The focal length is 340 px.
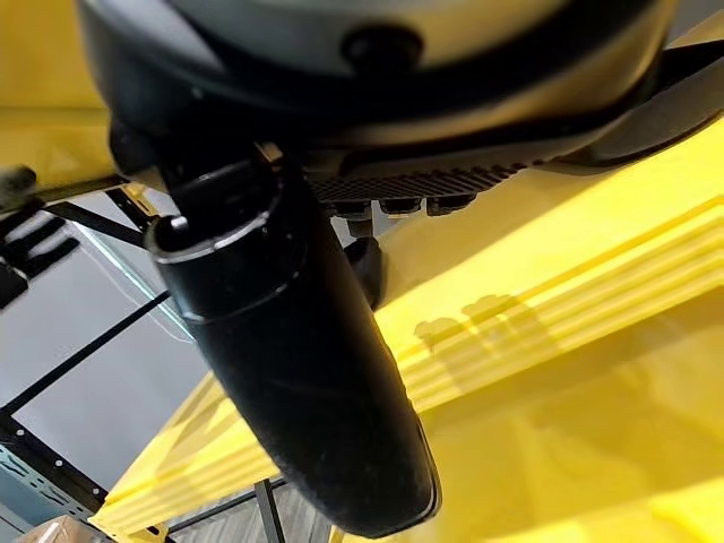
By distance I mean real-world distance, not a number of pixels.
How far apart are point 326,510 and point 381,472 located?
0.017 meters

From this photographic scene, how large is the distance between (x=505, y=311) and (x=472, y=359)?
1.50 inches

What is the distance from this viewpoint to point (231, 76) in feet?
0.149

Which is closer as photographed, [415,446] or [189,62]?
[189,62]

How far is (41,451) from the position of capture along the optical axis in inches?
17.11

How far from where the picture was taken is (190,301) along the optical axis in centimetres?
5.3

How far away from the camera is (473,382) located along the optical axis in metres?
0.231

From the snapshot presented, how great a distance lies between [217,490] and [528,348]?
317 mm

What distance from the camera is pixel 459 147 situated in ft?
0.188

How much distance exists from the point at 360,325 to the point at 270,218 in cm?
2.6

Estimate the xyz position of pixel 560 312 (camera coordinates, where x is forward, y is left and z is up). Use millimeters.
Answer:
(204, -119, -18)

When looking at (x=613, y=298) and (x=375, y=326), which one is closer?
(x=375, y=326)

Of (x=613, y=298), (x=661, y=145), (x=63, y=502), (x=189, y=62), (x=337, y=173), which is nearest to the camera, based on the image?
(x=189, y=62)

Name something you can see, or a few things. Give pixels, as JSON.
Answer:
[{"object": "yellow shelf", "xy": [565, 375]}]

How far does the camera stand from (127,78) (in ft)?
0.149

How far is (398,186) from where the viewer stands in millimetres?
73

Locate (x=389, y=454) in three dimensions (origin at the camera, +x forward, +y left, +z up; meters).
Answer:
(0.071, -0.006, -0.036)

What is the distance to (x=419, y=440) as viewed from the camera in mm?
78
